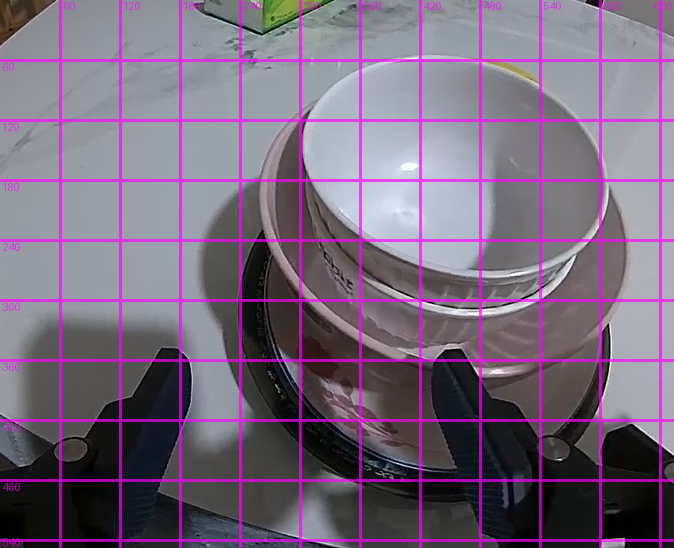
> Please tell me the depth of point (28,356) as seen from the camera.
Point (28,356) lies at roughly 9.0 inches from the camera.
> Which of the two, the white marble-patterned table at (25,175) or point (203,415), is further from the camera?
Given the white marble-patterned table at (25,175) and point (203,415), the farther one from the lens is the white marble-patterned table at (25,175).
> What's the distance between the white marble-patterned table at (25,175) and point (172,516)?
Between the white marble-patterned table at (25,175) and point (172,516), the distance is 10.9 inches.
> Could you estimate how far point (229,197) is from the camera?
The z-distance from the camera to point (229,197) is 11.8 inches.
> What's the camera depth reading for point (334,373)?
The distance from the camera to point (334,373) is 8.4 inches.
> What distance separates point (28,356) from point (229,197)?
The vector from point (28,356) to point (229,197) has a length of 6.6 inches.
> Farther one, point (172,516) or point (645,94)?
Measured from the camera, the farther of point (172,516) and point (645,94) is point (645,94).
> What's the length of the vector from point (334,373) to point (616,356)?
The segment joining point (334,373) and point (616,356) has a length of 6.9 inches.
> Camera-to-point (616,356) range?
Point (616,356) sits 9.7 inches from the camera.
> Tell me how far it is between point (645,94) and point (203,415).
The direct distance between point (645,94) and point (203,415) works out to 21.1 inches.
